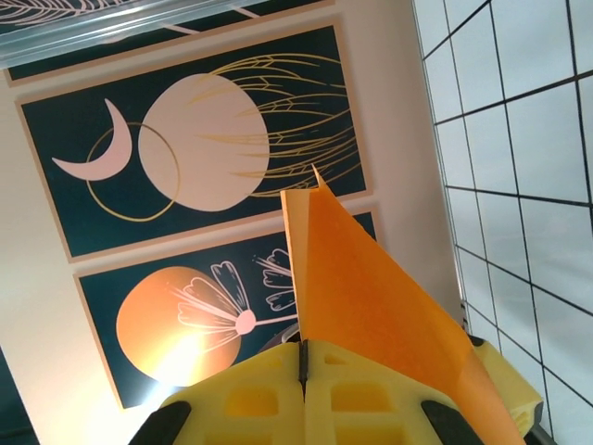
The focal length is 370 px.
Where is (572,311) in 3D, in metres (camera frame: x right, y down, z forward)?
(0.263, 0.081, 0.346)

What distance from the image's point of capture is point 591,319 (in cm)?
32.1

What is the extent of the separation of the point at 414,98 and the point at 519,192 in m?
0.344

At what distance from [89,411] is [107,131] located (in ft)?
2.043

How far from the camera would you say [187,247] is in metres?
0.739

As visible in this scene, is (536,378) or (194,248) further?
(194,248)

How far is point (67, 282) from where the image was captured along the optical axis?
2.532ft

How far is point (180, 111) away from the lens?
2.271 ft

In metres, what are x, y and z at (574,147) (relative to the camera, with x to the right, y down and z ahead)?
(0.227, -0.064, 0.295)

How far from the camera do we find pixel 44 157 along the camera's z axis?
0.726m

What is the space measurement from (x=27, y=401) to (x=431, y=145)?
1033mm

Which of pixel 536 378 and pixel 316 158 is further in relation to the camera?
pixel 316 158

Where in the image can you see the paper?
(371, 278)

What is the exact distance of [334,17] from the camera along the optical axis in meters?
0.653

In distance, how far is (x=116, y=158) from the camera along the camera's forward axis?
71.5cm

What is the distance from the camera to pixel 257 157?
0.702m

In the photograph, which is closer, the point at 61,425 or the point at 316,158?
the point at 316,158

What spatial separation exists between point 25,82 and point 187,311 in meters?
0.547
